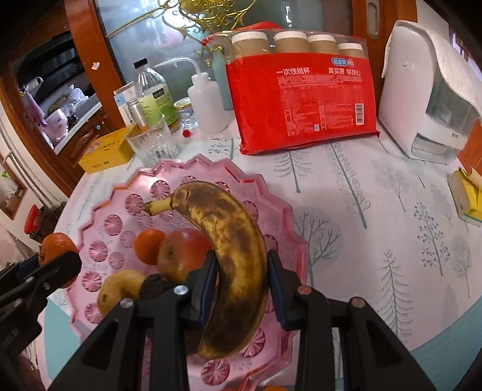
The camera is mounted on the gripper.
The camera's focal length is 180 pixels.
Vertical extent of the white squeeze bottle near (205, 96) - 4.6 inches.
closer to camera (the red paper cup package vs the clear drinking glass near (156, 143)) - The red paper cup package.
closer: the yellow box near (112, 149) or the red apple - The red apple.
